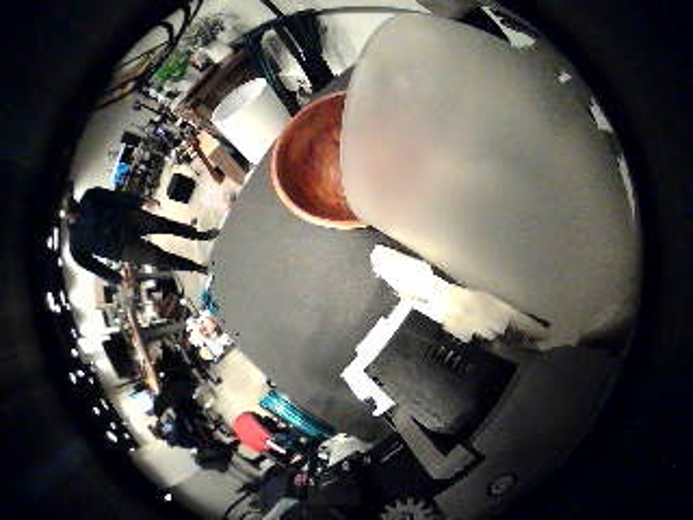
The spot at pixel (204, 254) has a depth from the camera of 146.3 centimeters.
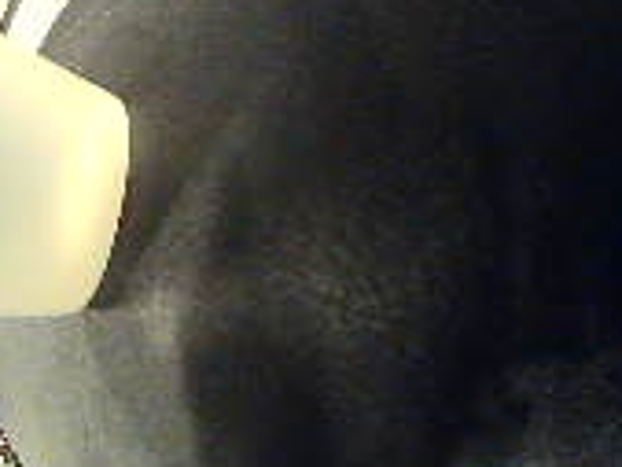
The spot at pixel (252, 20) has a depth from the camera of 7.3 centimeters.
